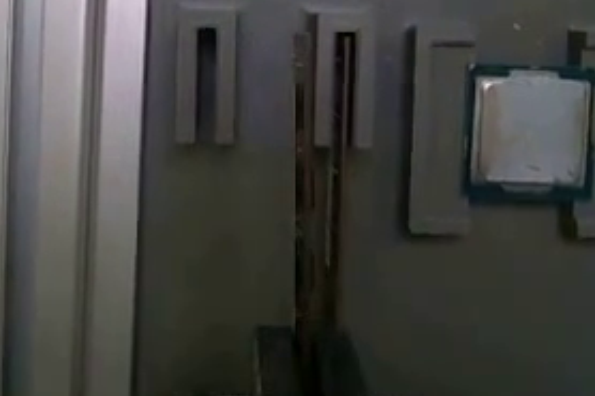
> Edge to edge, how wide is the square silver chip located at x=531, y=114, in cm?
The breadth of the square silver chip located at x=531, y=114 is about 3.3 cm.
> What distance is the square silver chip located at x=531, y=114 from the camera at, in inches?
The distance between the lens and the square silver chip located at x=531, y=114 is 9.1 in.
